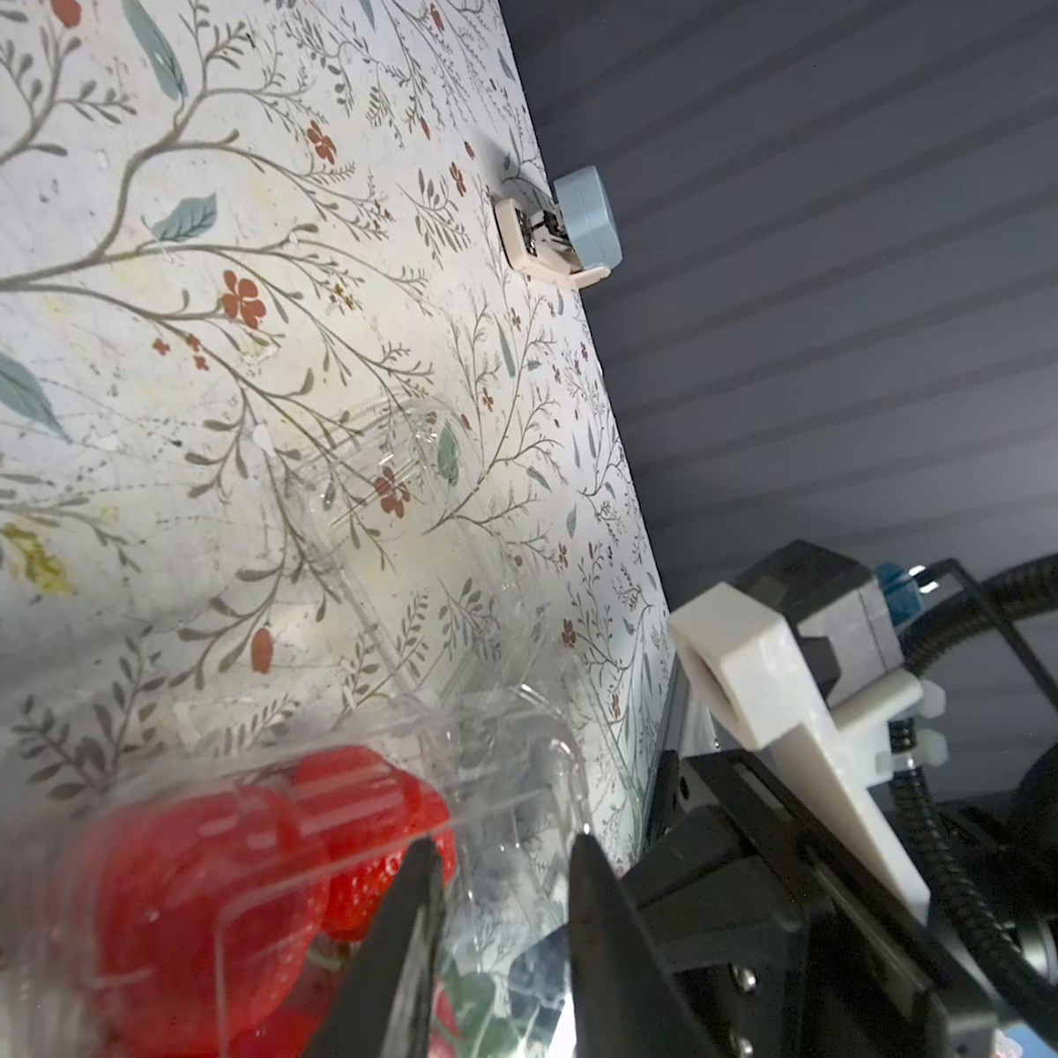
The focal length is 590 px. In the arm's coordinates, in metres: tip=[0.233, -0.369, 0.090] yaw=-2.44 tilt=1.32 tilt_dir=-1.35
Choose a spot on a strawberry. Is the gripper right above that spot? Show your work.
Strawberry: pixel (368, 806)
Where the gripper would land: (328, 874)
Error right in the picture: about 0.012 m
Error up in the picture: about 0.013 m
Picture right, in the arm's axes = (cos(yaw), sin(yaw)) = (cos(-2.44), sin(-2.44)) = (-0.764, -0.645)
Picture up, in the arm's axes = (-sin(yaw), cos(yaw)) = (0.645, -0.764)
Move = error right * picture right + error up * picture up = 0.012 * (-0.764, -0.645) + 0.013 * (0.645, -0.764) = (-0.001, -0.018) m
Target = tip + move = (0.233, -0.369) + (-0.001, -0.018) = (0.232, -0.387) m
Distance to move = sqrt((-0.001)^2 + (-0.018)^2) = 0.018 m
Lined up (within 0.02 m)? 0.018 < 0.02, so yes
